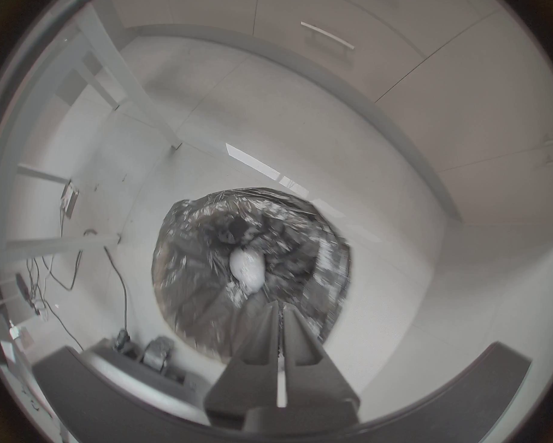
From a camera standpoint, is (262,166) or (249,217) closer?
(249,217)

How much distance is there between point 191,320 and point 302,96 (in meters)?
0.667

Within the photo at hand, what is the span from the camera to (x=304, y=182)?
17.66 inches

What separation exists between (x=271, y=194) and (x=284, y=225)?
0.046 m

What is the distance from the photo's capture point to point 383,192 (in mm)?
504

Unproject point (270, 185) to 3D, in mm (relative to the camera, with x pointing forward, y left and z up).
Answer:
(431, 16, 102)

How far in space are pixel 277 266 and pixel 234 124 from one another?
0.419m

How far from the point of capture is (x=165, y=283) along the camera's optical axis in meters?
0.154

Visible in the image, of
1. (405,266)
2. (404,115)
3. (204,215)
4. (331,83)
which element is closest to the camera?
(204,215)

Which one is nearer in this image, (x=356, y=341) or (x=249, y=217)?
(x=249, y=217)

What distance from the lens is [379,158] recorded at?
504mm

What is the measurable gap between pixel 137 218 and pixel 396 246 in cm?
89.7

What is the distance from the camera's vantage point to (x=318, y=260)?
177mm

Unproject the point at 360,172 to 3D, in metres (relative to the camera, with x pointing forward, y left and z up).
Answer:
(0.486, -0.290, 0.169)

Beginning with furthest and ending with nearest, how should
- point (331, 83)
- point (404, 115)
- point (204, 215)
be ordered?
1. point (331, 83)
2. point (404, 115)
3. point (204, 215)

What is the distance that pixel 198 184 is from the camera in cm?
39.5

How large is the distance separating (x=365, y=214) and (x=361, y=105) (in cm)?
40.6

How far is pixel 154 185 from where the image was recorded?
0.370 meters

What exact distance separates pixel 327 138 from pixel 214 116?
1.213 feet

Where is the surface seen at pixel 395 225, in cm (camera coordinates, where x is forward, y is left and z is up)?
(51.7, -46.4, -1.4)

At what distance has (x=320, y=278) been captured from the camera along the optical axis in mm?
172

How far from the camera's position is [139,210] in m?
0.359
